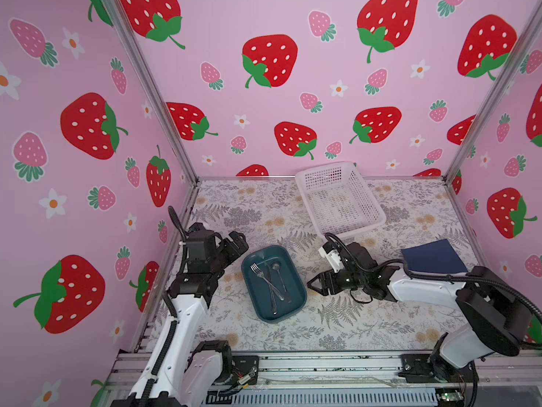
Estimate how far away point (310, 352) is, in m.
0.79
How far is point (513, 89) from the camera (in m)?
0.91
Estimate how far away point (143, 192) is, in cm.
94.0
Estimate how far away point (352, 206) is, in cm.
113.5
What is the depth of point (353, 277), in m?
0.73
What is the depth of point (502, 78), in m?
0.90
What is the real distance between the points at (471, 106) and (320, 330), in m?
0.98
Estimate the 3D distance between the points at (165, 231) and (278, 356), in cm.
63.5
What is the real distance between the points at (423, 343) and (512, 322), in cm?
41.2
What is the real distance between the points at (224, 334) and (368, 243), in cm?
58.2
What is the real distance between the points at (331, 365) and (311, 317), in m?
0.14
